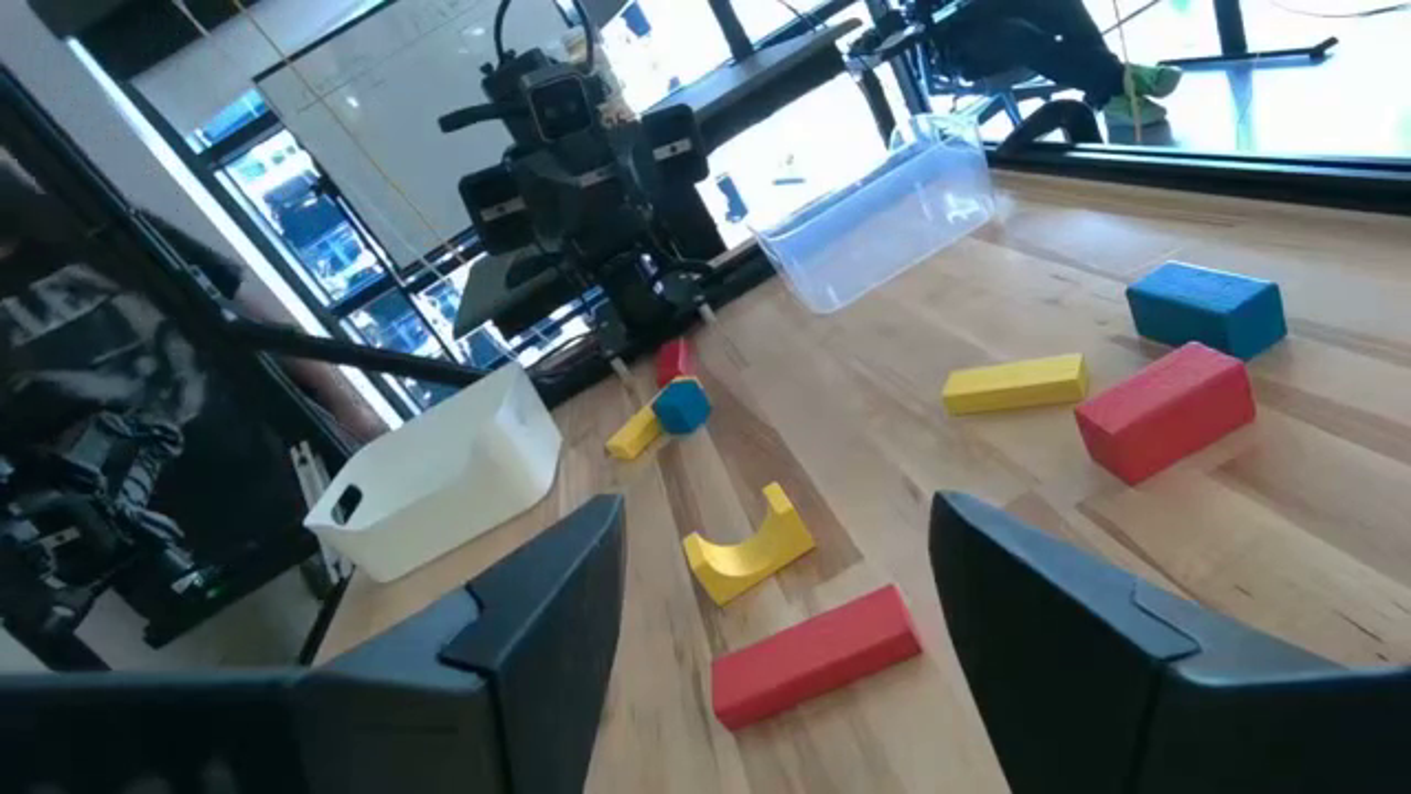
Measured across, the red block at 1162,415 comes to 3.8 cm.
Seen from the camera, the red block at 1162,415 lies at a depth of 29.2 cm.
